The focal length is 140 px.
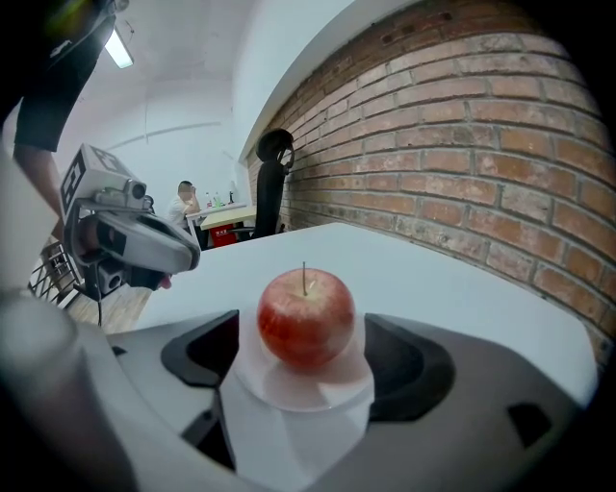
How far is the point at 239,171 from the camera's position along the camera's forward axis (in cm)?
201.6

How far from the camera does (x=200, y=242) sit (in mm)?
1695

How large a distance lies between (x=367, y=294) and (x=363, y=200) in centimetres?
35.9

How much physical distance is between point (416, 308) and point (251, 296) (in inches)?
9.90

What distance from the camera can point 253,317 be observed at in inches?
7.10

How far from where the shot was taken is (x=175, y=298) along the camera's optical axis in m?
0.207

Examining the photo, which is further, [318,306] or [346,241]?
[346,241]

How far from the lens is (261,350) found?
0.449 ft

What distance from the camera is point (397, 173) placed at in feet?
1.109

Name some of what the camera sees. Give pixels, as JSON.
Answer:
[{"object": "small smooth white plate", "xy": [309, 390]}, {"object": "rough red brick wall", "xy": [463, 144]}]

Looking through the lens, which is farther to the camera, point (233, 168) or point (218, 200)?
point (233, 168)

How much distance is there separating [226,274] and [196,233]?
1.854 m

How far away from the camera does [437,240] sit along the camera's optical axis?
0.289 metres

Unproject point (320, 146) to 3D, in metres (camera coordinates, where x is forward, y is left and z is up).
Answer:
(0.583, -0.067, 0.442)

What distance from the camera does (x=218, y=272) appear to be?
0.927ft

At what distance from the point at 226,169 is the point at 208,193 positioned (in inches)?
23.27

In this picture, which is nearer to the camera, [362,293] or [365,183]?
[362,293]

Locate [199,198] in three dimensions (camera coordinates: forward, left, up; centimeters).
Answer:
(160.2, 136.3, 59.7)
